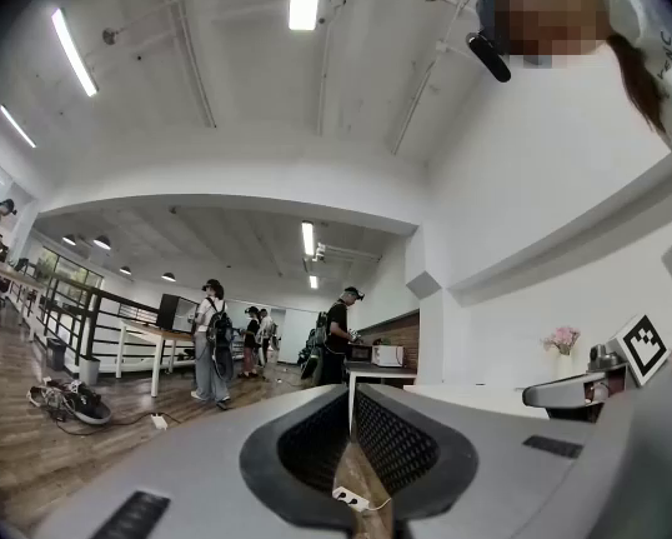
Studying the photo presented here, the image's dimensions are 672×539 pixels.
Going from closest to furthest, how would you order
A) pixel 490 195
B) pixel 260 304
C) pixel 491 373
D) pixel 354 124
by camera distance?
pixel 491 373, pixel 490 195, pixel 354 124, pixel 260 304

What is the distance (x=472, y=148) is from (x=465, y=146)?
5.49 inches

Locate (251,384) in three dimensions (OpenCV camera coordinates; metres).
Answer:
(-1.692, 2.197, 3.151)

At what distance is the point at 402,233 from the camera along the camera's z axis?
194.7cm

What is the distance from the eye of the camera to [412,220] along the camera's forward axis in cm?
178.8

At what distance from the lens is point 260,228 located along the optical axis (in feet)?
15.044

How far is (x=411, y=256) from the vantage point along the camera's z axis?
6.009 feet

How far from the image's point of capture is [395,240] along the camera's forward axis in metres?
3.148

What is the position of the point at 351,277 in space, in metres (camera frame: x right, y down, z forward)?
(0.485, 0.232, 5.863)

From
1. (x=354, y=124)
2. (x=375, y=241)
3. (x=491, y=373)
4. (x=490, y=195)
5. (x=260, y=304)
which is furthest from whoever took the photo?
(x=260, y=304)

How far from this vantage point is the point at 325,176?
6.281 ft

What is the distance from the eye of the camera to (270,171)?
74.92 inches

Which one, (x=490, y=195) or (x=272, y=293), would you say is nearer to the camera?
(x=490, y=195)

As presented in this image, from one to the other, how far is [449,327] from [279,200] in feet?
6.193

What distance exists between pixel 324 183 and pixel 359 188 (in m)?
0.360

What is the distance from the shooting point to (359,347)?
2.536 metres

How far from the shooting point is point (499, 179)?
3.218ft

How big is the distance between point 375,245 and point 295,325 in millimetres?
3808

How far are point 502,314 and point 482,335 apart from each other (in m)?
0.230

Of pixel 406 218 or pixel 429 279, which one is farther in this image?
pixel 406 218

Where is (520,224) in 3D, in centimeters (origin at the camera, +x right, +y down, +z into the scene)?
(104.0, -29.0, 79.4)

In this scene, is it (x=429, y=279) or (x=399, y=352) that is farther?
(x=399, y=352)

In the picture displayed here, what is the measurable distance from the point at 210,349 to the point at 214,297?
28.43 inches
